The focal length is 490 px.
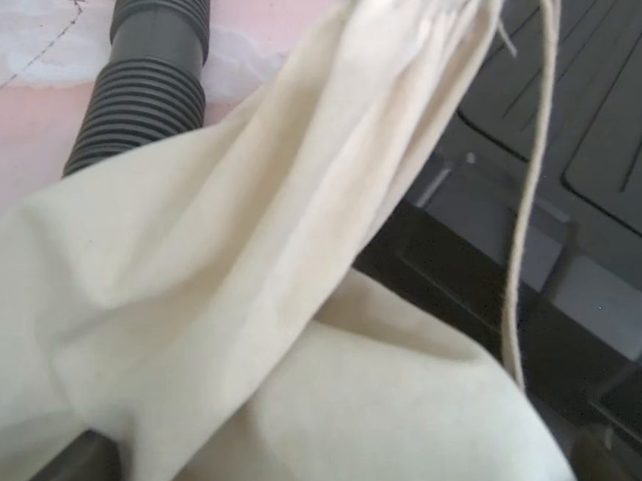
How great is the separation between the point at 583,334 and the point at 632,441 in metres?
0.03

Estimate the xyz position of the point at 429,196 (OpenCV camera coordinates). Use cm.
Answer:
(3.2, -1.3, 14.4)

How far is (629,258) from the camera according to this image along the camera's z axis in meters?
0.13

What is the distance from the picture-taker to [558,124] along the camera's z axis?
0.528ft

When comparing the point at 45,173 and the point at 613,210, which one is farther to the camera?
the point at 45,173

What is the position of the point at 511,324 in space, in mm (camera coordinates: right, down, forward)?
(55, 22, 143)

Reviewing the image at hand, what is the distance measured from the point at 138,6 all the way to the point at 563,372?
219 millimetres

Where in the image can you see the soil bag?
(259,356)

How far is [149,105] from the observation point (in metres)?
0.19

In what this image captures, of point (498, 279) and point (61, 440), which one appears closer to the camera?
point (61, 440)

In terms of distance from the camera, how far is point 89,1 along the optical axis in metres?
0.29

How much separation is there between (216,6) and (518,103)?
0.697 feet

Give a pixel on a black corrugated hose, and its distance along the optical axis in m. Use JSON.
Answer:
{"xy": [160, 30], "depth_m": 0.215}

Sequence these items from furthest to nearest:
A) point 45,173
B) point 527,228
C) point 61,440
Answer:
1. point 45,173
2. point 527,228
3. point 61,440

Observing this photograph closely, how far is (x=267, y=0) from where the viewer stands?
0.31m

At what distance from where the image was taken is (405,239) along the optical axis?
0.15 m

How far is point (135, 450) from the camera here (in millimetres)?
94

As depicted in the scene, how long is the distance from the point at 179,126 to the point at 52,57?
120 millimetres

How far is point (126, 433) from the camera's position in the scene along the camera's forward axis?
0.314 feet
